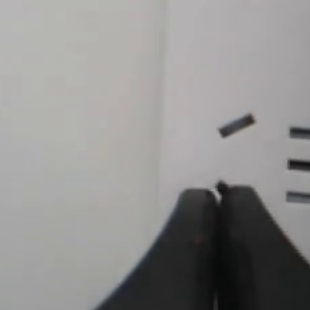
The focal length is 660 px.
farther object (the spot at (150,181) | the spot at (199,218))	spot at (150,181)
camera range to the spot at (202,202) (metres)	0.109
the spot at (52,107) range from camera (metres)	0.165
